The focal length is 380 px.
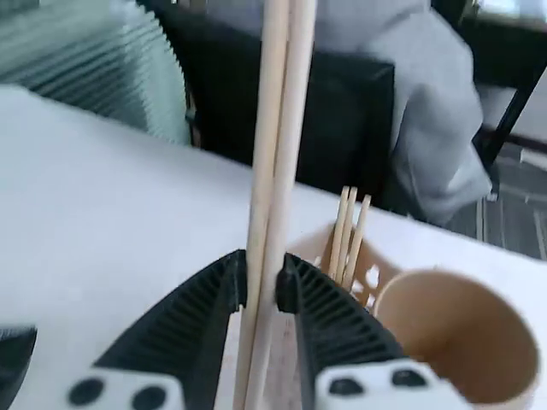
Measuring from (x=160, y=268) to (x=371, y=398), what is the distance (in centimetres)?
40.3

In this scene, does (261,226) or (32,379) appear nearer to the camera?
(261,226)

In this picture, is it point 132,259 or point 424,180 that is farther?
point 424,180

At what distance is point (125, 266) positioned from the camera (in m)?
0.440

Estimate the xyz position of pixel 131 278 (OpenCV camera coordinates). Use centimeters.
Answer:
(-16.6, 8.1, 42.8)

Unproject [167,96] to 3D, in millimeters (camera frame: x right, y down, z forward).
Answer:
(-350, -337, 1195)

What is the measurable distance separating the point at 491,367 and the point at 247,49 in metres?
0.434

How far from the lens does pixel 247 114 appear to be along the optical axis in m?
0.632

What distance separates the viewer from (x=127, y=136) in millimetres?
656

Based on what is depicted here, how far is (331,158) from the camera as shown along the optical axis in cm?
61.7

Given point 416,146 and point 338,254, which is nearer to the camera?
point 338,254

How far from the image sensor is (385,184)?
2.106 ft

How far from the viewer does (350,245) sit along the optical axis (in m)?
0.270

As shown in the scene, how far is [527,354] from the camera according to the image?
182 mm

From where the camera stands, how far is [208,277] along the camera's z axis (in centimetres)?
11.9

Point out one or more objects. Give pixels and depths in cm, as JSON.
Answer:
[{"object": "basket", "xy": [321, 248], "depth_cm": 27.1}, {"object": "cup", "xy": [452, 333], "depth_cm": 22.2}]

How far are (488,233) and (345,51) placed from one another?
1312 millimetres

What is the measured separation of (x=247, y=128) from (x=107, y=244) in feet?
0.996
